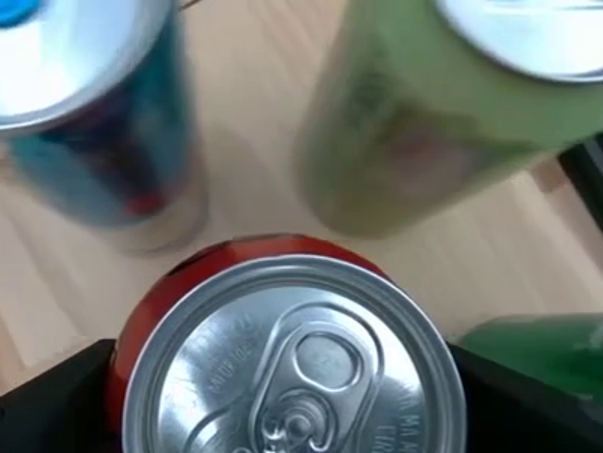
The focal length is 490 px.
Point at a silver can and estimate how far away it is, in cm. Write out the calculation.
Position in the image: (294, 411)
Edge pixels: (126, 396), (462, 396)
Span in the image = 462 - 126 = 336 px
True span ≈ 5.2 cm
Depth = focal length × true span / span in the image = 490 × 5.2 / 336 = 7.6 cm
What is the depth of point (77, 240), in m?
0.20
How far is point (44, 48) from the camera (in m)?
0.07
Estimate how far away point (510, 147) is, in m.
0.10
